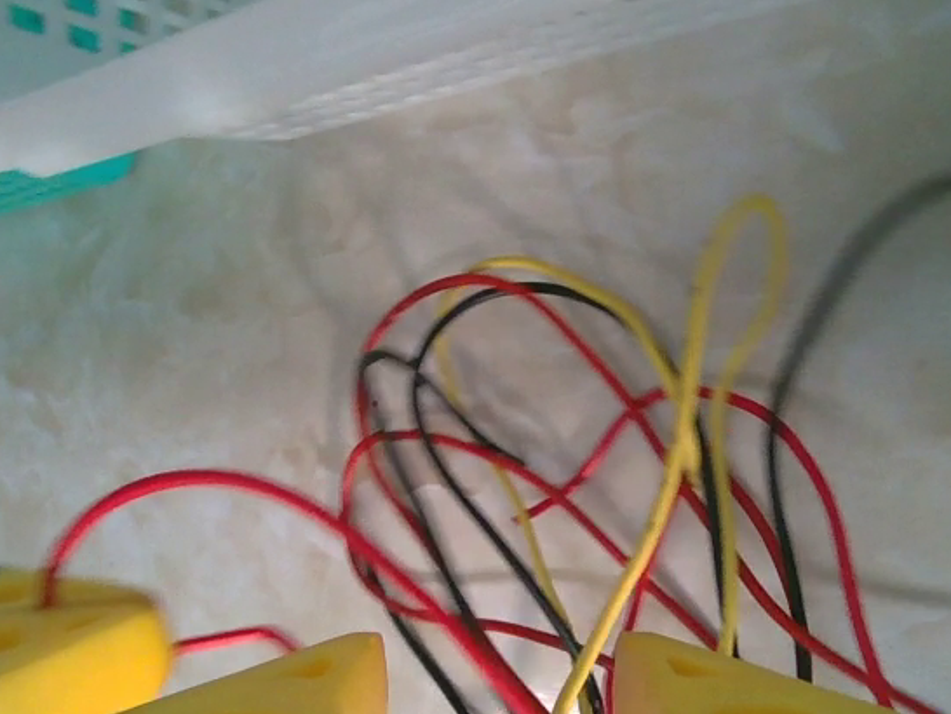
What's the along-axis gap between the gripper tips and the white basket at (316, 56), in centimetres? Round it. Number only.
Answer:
5
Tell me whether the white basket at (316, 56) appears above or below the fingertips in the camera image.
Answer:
above
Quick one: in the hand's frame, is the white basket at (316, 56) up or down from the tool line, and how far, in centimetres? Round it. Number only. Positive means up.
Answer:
8
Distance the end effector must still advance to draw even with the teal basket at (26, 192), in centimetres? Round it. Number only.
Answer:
22
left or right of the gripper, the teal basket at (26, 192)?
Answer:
left
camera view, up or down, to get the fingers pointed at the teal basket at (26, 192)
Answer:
up
